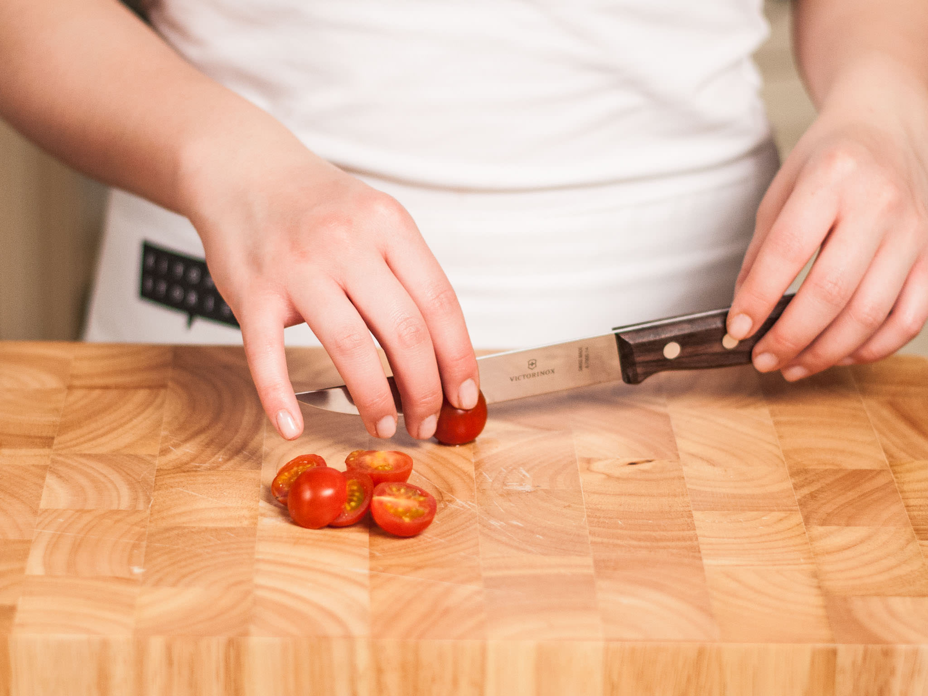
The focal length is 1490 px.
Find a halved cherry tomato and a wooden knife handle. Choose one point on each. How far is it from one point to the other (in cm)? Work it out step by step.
Halved cherry tomato: pixel (380, 464), depth ≈ 62.2 cm
Wooden knife handle: pixel (685, 343), depth ≈ 67.7 cm
Difference in the image plane ≈ 14.4 cm
Depth difference = 67.7 − 62.2 = 5.5 cm
Total distance = √(difference in the image plane² + depth difference²) = √(14.4² + 5.5²) = 15.4 cm
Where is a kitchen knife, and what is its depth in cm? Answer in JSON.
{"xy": [596, 358], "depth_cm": 66.8}
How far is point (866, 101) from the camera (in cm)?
69.7
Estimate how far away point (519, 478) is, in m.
0.631
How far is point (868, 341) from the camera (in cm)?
67.5
